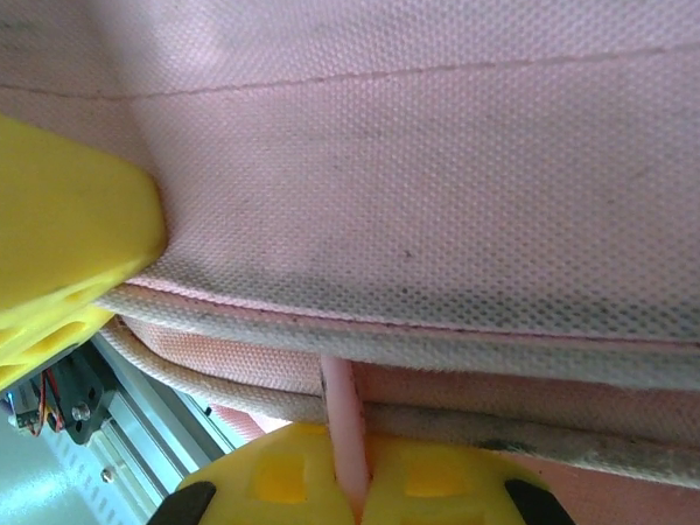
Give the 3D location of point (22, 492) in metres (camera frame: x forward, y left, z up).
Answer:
(0.403, 0.291, -0.205)

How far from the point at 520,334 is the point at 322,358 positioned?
0.089 ft

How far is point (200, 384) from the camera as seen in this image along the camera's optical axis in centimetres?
8.4

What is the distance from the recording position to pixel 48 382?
1.108 ft

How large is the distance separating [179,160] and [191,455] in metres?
0.265

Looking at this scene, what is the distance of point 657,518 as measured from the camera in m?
0.075

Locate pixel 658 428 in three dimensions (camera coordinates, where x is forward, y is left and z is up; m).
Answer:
(0.061, -0.041, -0.022)

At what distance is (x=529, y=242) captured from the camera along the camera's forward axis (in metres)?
0.054

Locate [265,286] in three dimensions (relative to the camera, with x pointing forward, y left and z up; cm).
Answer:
(6.4, 1.2, -0.3)

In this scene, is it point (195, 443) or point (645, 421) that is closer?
point (645, 421)

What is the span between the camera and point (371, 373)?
0.229 feet

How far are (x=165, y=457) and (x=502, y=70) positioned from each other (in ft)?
1.051

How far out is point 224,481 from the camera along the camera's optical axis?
63 millimetres

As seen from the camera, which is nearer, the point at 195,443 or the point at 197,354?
the point at 197,354

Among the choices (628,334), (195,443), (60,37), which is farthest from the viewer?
(195,443)

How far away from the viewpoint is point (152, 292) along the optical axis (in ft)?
0.235

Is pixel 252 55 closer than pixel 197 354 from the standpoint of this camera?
Yes

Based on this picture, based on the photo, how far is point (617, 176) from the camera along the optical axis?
51 mm

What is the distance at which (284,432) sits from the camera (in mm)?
77

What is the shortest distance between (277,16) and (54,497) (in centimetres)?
46.2

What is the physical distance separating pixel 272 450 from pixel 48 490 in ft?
1.404

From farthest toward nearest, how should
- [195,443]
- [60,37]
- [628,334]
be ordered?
[195,443]
[60,37]
[628,334]

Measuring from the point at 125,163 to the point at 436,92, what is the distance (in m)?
0.047
